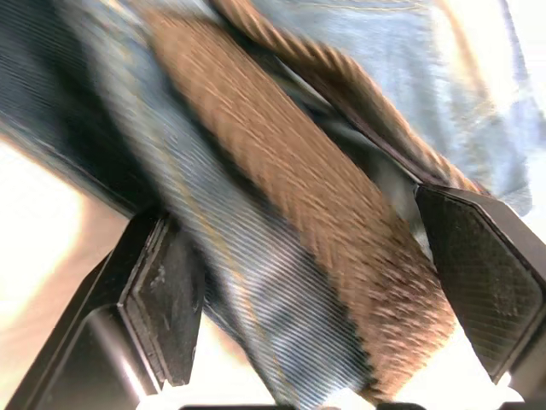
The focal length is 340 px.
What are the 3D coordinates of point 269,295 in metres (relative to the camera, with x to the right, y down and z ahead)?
(-0.001, 0.022, 0.080)

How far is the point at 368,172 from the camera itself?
99 mm

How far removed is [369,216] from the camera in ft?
0.283

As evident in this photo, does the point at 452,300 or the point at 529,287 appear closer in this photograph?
the point at 529,287

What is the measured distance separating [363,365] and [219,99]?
7.3 cm

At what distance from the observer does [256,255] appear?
7.8 cm

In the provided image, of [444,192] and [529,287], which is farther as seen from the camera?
[444,192]

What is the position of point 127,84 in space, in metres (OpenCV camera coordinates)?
(-0.031, -0.025, 0.071)

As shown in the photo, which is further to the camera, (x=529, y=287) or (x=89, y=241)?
(x=89, y=241)

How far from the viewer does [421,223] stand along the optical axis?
9.6 centimetres

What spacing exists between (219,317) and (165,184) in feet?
0.122

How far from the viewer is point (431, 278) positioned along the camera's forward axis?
0.088 metres

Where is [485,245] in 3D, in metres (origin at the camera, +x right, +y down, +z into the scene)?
(0.045, 0.009, 0.070)

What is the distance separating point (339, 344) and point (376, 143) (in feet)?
0.190

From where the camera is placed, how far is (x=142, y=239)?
66mm

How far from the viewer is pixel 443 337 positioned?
0.291ft

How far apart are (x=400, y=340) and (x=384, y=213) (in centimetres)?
3.2

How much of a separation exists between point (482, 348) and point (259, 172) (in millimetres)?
63

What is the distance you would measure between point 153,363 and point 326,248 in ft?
0.144

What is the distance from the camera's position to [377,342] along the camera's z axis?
82 mm

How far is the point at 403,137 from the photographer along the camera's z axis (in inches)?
3.91
